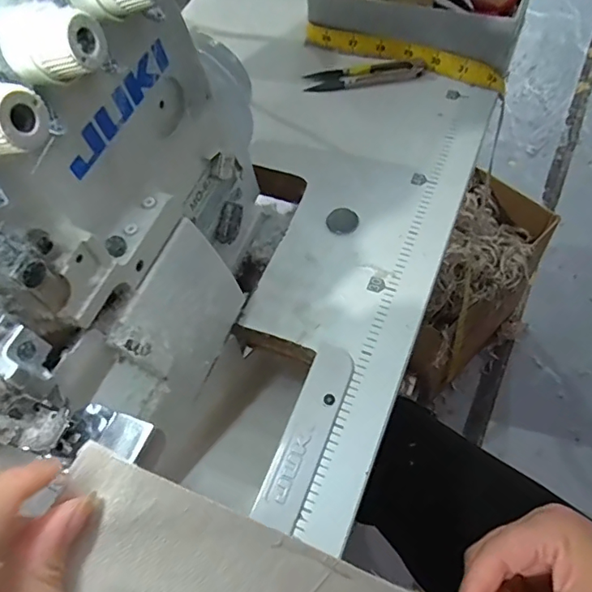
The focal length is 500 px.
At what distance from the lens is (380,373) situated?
0.306m

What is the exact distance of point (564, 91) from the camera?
1.467 m

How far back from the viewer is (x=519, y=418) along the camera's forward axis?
3.326 ft

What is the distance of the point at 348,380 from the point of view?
0.305m

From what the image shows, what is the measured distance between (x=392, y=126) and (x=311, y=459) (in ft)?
0.893

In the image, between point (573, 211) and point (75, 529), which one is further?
point (573, 211)

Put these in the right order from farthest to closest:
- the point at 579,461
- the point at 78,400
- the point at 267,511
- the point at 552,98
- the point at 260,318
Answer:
the point at 552,98
the point at 579,461
the point at 260,318
the point at 267,511
the point at 78,400

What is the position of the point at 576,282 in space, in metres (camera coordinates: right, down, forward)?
(0.642, -0.031, 1.150)

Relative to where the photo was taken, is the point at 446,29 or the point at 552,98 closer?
the point at 446,29

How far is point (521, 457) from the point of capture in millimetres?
994

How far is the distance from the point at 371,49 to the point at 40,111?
1.229ft

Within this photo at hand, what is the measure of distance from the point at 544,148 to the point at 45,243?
1.418m

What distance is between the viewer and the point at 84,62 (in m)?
0.153

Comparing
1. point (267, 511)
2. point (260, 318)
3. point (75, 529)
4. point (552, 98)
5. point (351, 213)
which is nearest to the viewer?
point (75, 529)

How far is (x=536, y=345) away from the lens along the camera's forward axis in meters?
1.085

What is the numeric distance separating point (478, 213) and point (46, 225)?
76.3 centimetres

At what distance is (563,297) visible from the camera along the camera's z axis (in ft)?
3.693

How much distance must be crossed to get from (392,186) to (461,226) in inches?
18.35

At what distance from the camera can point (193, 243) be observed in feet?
0.900

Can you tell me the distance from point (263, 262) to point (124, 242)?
13.2 cm

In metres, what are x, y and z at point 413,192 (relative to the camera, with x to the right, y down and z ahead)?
(0.086, -0.076, 0.371)

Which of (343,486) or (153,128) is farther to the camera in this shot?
(343,486)

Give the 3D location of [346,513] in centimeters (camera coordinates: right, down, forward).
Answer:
(2.7, 11.7, 27.1)
